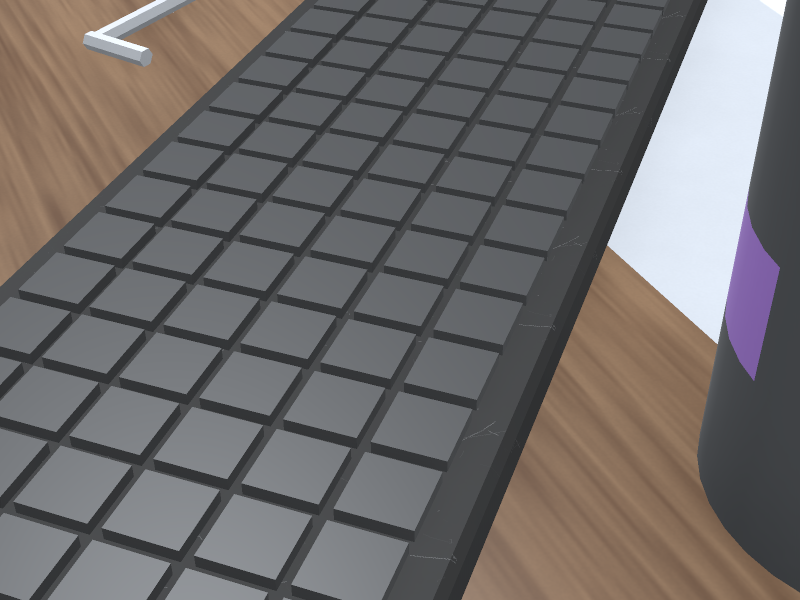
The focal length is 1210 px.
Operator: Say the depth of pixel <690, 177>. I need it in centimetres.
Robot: 35.3 cm.
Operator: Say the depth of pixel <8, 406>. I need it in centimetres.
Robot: 24.8 cm.
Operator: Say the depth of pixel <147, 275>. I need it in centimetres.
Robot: 28.4 cm.
